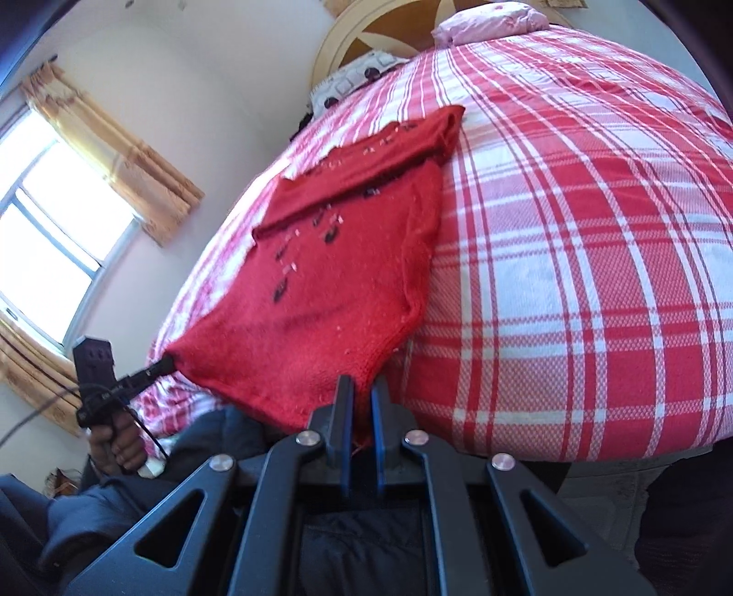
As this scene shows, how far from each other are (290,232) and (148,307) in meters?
1.374

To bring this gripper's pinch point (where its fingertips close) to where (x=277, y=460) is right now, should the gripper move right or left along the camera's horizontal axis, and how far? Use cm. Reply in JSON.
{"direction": "left", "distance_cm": 2.4}

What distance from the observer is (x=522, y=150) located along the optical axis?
0.205 meters

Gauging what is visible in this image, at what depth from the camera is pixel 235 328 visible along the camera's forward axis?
0.323 meters

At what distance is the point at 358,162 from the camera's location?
1.275 ft

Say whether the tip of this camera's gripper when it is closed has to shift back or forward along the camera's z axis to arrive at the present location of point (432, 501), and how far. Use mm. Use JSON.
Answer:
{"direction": "back", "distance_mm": 76}

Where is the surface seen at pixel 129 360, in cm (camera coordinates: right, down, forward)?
(-125.1, 25.5, 113.8)

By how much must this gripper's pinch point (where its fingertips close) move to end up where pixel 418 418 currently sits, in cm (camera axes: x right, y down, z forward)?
(3.5, 2.7, 3.0)

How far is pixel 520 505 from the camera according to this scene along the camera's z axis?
4.8 centimetres

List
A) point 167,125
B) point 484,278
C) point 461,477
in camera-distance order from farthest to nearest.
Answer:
point 167,125
point 484,278
point 461,477

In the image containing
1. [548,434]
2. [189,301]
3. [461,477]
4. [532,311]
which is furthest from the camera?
[189,301]

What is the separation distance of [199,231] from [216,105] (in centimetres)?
110.6

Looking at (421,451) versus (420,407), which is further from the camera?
(420,407)

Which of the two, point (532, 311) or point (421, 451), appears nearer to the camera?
point (421, 451)

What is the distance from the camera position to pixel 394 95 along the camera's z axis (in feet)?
2.100

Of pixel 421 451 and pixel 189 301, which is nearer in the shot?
pixel 421 451

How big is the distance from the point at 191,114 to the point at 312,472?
2297mm

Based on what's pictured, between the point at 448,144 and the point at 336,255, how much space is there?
18.8 cm

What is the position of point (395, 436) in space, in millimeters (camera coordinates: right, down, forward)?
(12, 39, 81)

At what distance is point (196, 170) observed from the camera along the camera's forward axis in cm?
146.0

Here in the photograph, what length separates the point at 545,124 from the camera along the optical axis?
8.14 inches

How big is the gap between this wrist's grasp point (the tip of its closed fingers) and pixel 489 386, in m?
0.076

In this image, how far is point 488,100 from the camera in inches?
12.61

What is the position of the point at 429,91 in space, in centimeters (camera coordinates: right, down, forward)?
(17.1, -53.2, 50.1)

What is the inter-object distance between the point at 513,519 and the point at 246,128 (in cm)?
247.7

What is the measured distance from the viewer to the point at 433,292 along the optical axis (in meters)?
0.194

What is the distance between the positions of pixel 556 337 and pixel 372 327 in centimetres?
12.2
